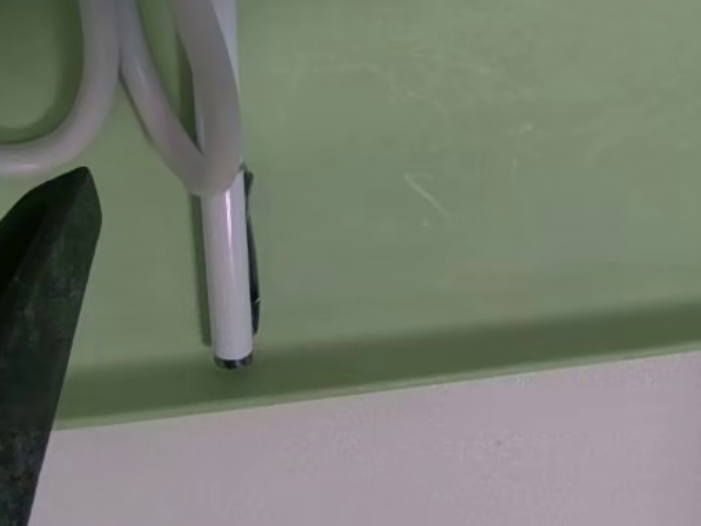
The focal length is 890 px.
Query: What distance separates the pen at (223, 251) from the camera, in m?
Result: Roughly 0.187 m.
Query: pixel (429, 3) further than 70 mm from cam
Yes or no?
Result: yes
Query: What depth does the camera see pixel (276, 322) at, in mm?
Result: Around 205 mm.
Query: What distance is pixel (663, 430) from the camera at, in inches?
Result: It's 10.0 in away.
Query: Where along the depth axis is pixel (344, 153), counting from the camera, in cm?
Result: Close to 19.0 cm.
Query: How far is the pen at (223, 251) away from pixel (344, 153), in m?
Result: Approximately 0.033 m.
